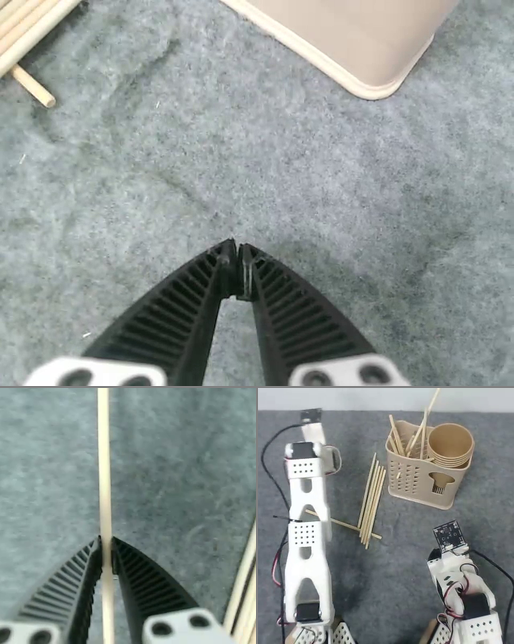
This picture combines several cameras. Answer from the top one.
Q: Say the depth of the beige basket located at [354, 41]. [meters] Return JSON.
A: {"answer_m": 0.167}
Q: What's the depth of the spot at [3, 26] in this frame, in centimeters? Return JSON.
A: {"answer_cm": 16.4}
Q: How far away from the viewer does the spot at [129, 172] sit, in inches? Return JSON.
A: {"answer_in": 6.4}
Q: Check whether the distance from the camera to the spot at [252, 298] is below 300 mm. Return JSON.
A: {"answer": true}
